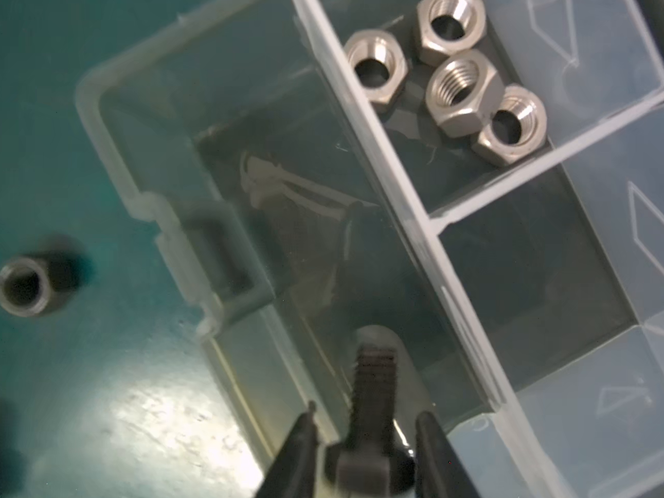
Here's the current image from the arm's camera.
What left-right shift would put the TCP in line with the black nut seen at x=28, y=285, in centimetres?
12.9 centimetres to the left

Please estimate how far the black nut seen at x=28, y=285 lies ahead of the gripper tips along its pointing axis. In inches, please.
2.1 inches

